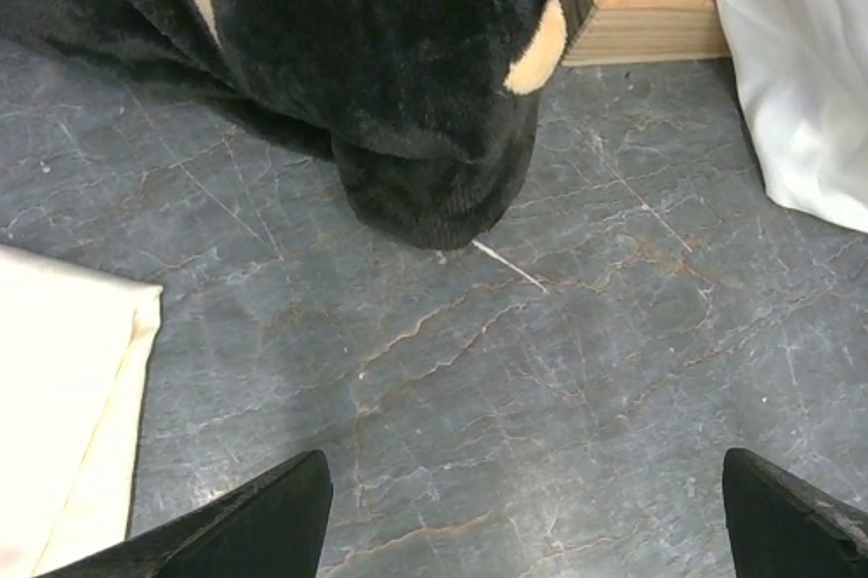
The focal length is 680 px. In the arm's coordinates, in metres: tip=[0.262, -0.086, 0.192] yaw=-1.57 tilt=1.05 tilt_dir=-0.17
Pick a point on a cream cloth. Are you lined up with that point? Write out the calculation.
Cream cloth: at (37, 393)
Where the gripper would land, going straight down: (418, 467)
Gap right in the picture: about -0.157 m
Gap up in the picture: about 0.030 m
Picture right, in the arm's axes = (cos(yaw), sin(yaw)) = (cos(-1.57), sin(-1.57)) = (0.001, -1.000)
Picture up, in the arm's axes = (-sin(yaw), cos(yaw)) = (1.000, 0.001)
Move = gap right * picture right + gap up * picture up = -0.157 * (0.001, -1.000) + 0.030 * (1.000, 0.001) = (0.030, 0.157) m
New position = tip + move = (0.262, -0.086) + (0.030, 0.157) = (0.292, 0.071) m
Distance to move = sqrt(0.030^2 + 0.157^2) = 0.160 m
Lined up (within 0.02 m)? 0.160 >= 0.02, so no
